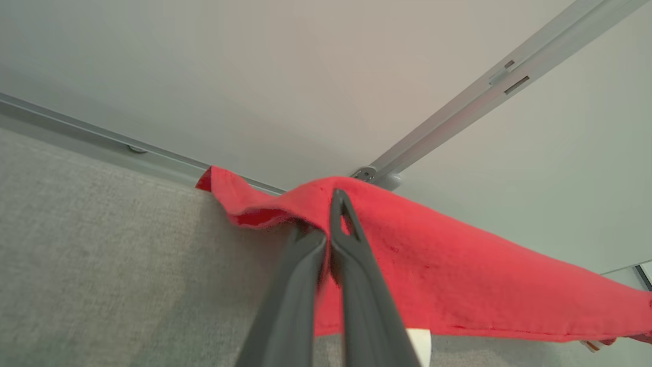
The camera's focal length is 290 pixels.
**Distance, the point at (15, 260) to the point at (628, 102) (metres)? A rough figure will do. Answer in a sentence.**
The estimated distance from the point at (628, 102) to the point at (15, 260) is 0.68 m.

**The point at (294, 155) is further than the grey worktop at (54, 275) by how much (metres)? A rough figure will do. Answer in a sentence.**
The depth gap between the grey worktop at (54, 275) and the farther point at (294, 155) is 0.37 m.

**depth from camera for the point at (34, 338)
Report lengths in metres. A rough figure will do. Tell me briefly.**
The scene depth at the point at (34, 338) is 0.10 m.

